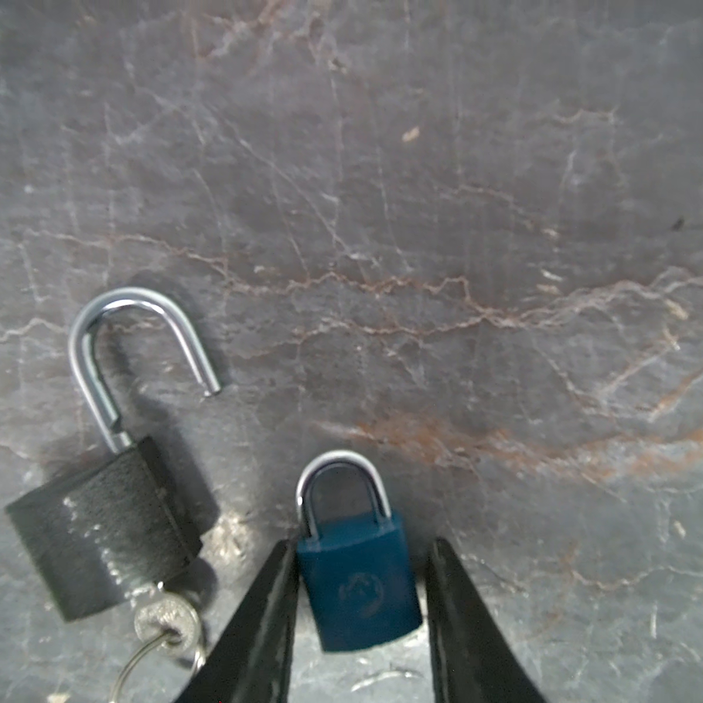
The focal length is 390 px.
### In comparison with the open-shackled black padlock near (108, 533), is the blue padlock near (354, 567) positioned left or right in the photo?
right

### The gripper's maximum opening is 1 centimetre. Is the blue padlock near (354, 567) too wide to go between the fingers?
yes

